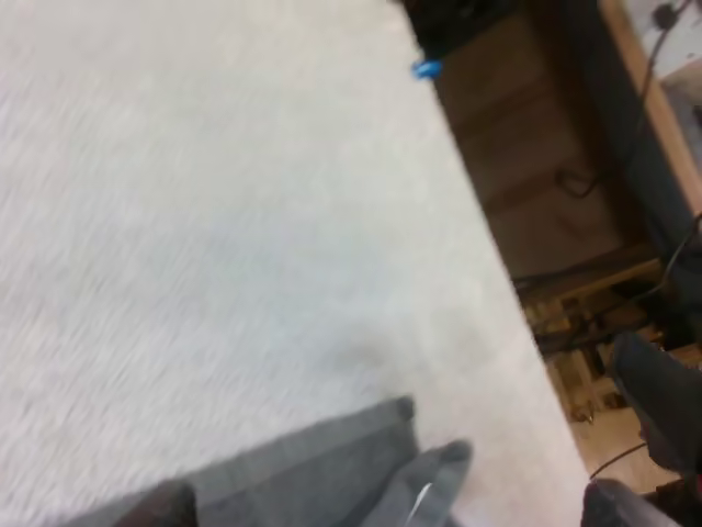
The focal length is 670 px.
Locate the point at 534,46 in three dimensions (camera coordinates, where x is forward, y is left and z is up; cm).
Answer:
(122.8, -30.9, 41.8)

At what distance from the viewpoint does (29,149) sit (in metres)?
0.21

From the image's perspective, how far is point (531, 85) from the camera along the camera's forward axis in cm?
125.5

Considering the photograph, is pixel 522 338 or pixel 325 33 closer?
pixel 325 33

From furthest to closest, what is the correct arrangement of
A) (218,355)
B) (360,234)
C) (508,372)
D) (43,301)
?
(508,372), (360,234), (218,355), (43,301)

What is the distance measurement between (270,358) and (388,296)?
102 millimetres

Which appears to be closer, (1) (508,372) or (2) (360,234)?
(2) (360,234)

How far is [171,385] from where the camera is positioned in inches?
8.70

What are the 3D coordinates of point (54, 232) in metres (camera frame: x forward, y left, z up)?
(0.205, 0.095, 0.013)

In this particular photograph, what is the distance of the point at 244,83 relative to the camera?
1.014 feet

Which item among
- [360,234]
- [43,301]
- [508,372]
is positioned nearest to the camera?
[43,301]

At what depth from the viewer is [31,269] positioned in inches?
7.69

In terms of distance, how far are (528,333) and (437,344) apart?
0.14 meters

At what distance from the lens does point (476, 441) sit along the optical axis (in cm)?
36.8

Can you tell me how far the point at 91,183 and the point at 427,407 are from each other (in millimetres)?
196

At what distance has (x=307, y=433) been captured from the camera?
0.860 ft

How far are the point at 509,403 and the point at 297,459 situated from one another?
20.4 cm

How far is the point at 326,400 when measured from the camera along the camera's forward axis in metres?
0.28

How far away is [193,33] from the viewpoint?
11.49 inches

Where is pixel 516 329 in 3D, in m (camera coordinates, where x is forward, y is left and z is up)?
(0.470, -0.106, -0.038)

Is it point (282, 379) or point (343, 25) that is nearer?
point (282, 379)

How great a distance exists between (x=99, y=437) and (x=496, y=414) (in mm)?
259

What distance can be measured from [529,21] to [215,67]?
3.484 feet
